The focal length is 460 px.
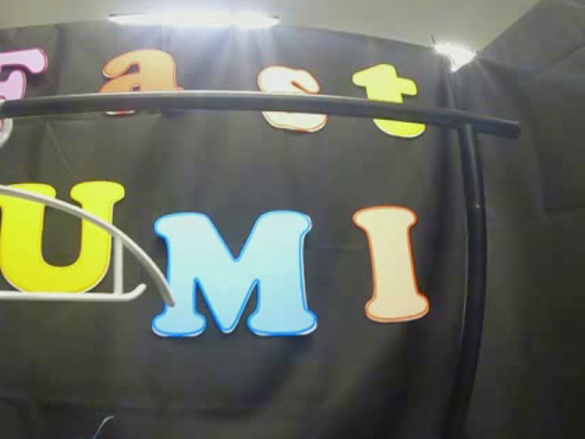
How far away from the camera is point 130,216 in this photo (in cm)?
92.8

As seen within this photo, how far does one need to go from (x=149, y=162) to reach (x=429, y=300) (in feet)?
2.51

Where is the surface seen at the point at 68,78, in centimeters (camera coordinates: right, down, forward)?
(-53.6, -43.3, 99.7)

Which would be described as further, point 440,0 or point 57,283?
point 440,0

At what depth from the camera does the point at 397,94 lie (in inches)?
48.79

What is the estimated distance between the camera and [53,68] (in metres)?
0.99

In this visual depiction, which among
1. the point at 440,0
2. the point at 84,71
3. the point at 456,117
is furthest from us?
the point at 440,0

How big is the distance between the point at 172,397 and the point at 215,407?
9.5cm

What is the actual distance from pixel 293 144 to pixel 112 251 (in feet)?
1.71

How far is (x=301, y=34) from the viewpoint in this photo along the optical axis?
1231mm

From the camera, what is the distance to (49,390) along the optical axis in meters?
0.76

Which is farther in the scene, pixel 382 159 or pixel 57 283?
pixel 382 159

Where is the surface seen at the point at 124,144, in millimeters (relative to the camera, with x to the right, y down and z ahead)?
(-380, -207, 980)

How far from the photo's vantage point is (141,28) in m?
1.10

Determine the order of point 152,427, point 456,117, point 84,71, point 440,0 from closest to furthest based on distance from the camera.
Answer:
point 456,117 < point 152,427 < point 84,71 < point 440,0

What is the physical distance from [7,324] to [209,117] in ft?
2.38

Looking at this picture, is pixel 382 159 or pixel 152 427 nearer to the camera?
pixel 152 427

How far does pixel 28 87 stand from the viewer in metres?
0.96

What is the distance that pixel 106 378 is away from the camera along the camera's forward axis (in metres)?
0.80

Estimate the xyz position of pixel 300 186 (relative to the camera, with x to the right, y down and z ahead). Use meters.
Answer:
(0.021, -0.088, 1.055)

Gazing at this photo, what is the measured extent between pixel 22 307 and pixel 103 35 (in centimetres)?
85.3

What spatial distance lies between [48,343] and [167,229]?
385mm

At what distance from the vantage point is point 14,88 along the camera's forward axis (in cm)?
94.3
